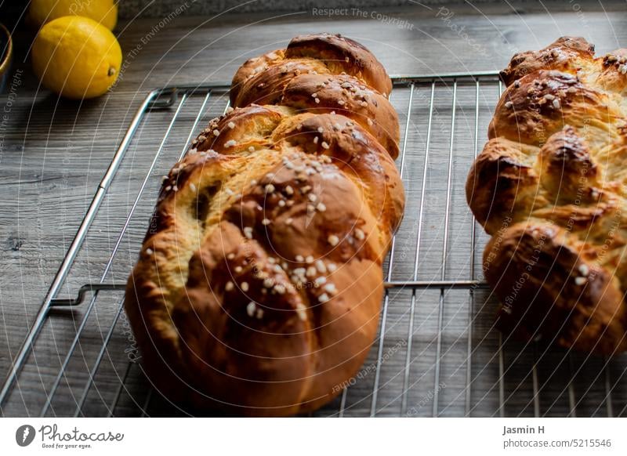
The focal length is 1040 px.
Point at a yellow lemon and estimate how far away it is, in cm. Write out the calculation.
Location: (76, 57)
Edge pixels: (34, 42), (118, 71)
Span in pixels = √((118 - 34)² + (71 - 42)²) = 89 px
Physical span ≈ 7.8 cm
Distance from the camera = focal length × physical span / span in pixels = 1040 × 7.8 / 89 = 91.1 cm
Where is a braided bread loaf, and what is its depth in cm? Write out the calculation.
Location: (273, 238)
Edge pixels: (213, 407), (342, 38)
Span in pixels = √((342 - 213)² + (407 - 38)²) = 391 px
Physical span ≈ 24.7 cm
Distance from the camera = focal length × physical span / span in pixels = 1040 × 24.7 / 391 = 65.7 cm
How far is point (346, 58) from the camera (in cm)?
79.4
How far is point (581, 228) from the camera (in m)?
0.65
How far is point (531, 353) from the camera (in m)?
0.67
